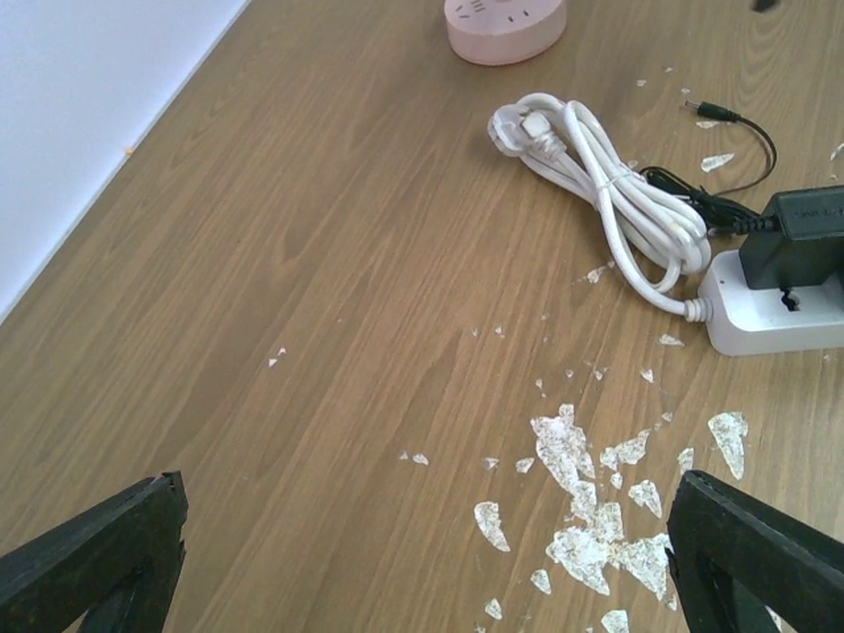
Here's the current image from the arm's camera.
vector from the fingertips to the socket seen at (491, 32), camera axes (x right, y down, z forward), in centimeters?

(5.5, -26.3, 31.0)

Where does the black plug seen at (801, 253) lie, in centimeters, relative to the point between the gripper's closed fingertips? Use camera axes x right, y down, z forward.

(17.0, -6.5, 13.5)

